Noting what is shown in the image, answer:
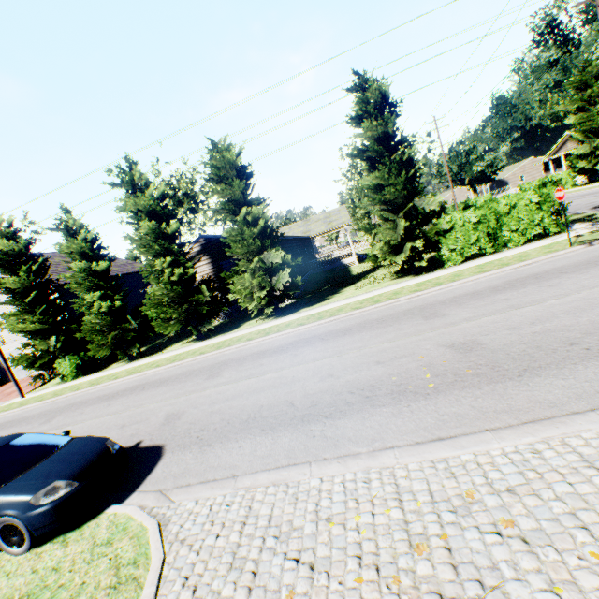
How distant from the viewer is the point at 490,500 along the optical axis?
10.8 feet

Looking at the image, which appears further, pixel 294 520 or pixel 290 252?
pixel 290 252

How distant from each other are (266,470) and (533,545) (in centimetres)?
361

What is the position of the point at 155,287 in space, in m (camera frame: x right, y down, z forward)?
(-8.87, -0.72, 18.48)

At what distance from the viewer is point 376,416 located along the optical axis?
546 centimetres

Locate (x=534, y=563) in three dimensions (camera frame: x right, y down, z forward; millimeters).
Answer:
(2058, 2312, 2619)

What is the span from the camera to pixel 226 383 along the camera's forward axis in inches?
391

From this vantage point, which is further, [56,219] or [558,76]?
[558,76]

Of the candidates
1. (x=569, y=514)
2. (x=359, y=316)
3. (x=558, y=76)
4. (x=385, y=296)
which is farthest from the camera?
(x=558, y=76)

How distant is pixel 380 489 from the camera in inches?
154

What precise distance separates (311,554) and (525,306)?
7.93m

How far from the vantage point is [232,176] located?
1725 cm

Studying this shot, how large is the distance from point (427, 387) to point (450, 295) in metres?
6.41

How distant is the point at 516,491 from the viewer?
3.29 m

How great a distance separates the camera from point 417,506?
351 centimetres

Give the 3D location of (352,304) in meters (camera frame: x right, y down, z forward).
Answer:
(2.56, 0.25, 14.49)

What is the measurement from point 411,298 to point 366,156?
26.6 ft

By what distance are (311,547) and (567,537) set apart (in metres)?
2.52

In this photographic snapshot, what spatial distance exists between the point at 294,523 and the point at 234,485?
1.51m

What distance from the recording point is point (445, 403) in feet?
17.0

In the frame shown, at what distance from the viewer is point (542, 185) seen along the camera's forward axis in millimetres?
15211

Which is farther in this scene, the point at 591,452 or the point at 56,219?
the point at 56,219

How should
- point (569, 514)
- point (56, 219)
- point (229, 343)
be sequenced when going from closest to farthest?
point (569, 514), point (229, 343), point (56, 219)
